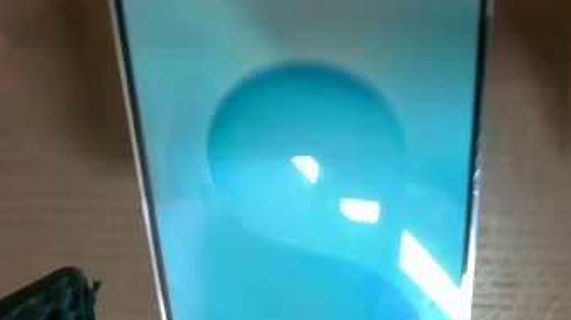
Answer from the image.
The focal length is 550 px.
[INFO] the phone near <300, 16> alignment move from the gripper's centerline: 0.9 centimeters to the left, then 4.3 centimeters up.
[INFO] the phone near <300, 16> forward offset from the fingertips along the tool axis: 2.8 centimeters.
